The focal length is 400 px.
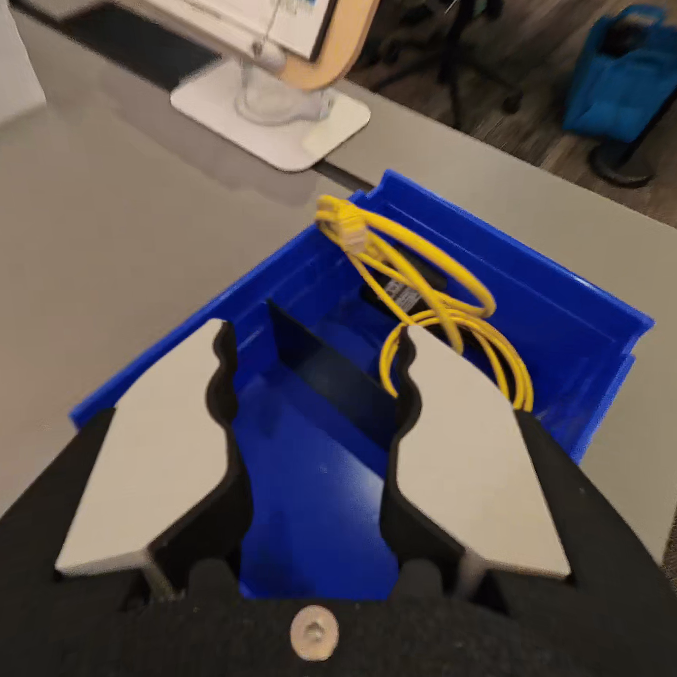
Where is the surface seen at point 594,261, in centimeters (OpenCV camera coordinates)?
(26.3, -7.8, 43.1)

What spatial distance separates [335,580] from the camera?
0.837ft

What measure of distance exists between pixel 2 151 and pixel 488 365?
1.890 ft

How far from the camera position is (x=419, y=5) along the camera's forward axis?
87.98 inches

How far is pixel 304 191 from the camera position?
0.452 meters

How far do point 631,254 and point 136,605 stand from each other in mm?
526

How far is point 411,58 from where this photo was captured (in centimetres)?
199.1

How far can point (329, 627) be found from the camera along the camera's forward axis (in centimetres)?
4.9

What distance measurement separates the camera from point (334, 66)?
0.333m

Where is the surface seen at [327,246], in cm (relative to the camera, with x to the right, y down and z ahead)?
(-1.0, -6.9, 30.7)

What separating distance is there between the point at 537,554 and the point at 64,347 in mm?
377

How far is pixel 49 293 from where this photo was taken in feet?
1.160

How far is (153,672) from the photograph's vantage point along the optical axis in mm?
42

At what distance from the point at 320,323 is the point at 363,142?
0.897 ft
